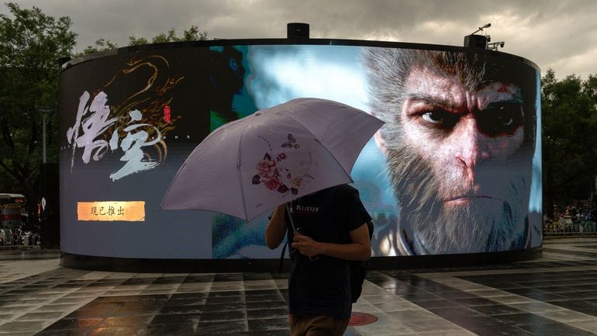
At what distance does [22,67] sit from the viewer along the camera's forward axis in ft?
101

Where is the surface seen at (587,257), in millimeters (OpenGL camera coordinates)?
(8659, -2673, -16500)

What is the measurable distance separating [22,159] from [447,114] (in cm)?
2434

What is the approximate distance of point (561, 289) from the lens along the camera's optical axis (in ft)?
34.3

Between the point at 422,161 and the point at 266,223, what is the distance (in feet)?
14.2

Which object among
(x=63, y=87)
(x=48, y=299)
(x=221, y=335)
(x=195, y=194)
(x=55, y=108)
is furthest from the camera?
(x=55, y=108)

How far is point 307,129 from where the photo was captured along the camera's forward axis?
10.5ft

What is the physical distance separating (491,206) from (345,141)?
12.6 metres

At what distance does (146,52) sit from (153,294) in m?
6.81

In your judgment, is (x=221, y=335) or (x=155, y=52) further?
(x=155, y=52)

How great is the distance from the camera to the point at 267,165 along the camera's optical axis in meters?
3.11

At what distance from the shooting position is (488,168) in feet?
48.9

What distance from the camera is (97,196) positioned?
14859mm

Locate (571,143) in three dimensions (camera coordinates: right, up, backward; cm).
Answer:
(1903, 168, -3844)

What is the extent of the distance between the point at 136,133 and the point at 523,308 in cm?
1012

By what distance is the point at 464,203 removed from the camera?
14477 mm

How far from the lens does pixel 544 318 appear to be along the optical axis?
7.93 meters

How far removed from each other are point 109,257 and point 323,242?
12600 mm

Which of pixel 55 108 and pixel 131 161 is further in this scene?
pixel 55 108

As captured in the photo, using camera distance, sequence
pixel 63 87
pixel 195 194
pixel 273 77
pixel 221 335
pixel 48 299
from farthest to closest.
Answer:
pixel 63 87
pixel 273 77
pixel 48 299
pixel 221 335
pixel 195 194

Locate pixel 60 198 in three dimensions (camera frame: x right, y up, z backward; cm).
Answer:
(-726, -92, -1675)

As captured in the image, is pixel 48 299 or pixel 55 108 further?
pixel 55 108

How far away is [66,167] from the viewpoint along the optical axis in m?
15.9
